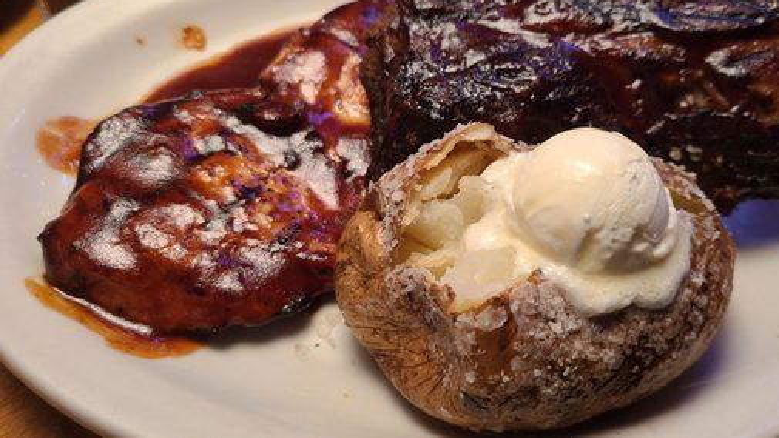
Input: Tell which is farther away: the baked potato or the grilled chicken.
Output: The grilled chicken is deeper.
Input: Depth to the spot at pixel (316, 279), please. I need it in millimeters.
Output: Roughly 448 mm from the viewpoint.
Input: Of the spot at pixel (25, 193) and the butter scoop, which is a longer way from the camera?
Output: Probably the spot at pixel (25, 193).
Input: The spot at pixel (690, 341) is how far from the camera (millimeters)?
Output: Roughly 404 mm.
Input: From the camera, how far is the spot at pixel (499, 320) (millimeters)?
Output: It's about 379 mm away.
